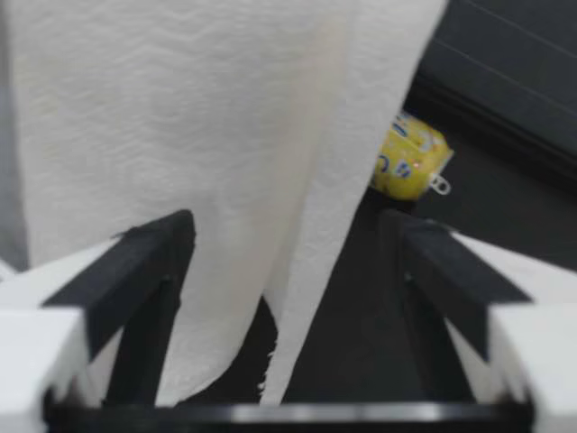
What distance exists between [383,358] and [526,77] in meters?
0.417

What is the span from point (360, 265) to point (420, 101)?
10.39 inches

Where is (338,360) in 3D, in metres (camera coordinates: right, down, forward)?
(0.033, 0.086, 0.365)

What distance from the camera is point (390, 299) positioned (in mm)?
410

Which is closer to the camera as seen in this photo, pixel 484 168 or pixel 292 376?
pixel 292 376

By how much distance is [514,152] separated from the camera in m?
0.590

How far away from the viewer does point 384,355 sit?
1.231ft

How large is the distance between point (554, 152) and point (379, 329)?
1.101 feet

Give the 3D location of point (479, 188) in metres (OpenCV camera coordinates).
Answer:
(0.180, -0.034, 0.534)

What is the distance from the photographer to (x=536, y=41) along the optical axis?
2.031ft

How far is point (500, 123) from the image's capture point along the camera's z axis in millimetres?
615

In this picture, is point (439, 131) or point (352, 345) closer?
point (352, 345)

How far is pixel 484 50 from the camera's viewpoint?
25.71 inches

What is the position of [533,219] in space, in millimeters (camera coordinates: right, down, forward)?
(224, -5, 520)

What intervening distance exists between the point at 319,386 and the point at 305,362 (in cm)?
1.8

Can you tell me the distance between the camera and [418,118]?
0.593 meters

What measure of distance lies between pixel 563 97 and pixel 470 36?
12.5 cm

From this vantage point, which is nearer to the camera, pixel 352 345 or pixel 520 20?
pixel 352 345

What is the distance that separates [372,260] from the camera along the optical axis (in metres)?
0.433

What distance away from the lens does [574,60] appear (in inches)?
23.66

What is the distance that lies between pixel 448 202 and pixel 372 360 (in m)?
0.194
